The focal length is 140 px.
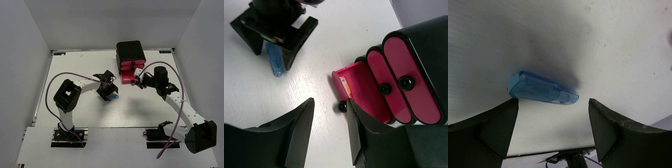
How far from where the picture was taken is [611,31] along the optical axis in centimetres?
11.6

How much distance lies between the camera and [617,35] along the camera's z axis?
0.399ft

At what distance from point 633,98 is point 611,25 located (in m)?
0.187

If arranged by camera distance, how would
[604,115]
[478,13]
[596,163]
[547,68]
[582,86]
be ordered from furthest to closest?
[596,163], [582,86], [547,68], [604,115], [478,13]

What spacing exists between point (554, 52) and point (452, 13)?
68mm

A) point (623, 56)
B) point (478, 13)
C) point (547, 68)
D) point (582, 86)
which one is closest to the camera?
point (478, 13)

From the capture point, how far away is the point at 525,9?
8.2cm

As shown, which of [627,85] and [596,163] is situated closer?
[627,85]

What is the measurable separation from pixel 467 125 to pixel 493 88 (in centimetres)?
5.6

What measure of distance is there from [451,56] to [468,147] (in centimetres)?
6.1

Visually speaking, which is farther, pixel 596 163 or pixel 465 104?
pixel 596 163

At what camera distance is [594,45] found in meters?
0.123

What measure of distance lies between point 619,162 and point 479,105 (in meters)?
0.131

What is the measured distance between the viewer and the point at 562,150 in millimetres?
427

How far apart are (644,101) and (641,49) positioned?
0.181 meters

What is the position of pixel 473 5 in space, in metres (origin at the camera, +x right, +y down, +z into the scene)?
(-0.045, -0.041, 0.073)

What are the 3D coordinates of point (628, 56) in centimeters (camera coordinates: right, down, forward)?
(7.2, -2.9, 15.0)

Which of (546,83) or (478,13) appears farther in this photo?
(546,83)

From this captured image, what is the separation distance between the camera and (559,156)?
0.440 meters

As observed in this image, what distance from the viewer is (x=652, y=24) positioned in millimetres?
124

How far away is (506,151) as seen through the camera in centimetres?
11.7

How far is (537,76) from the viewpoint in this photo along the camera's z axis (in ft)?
0.413

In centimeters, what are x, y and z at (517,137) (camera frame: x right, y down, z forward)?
(-7.2, 9.2, 23.8)
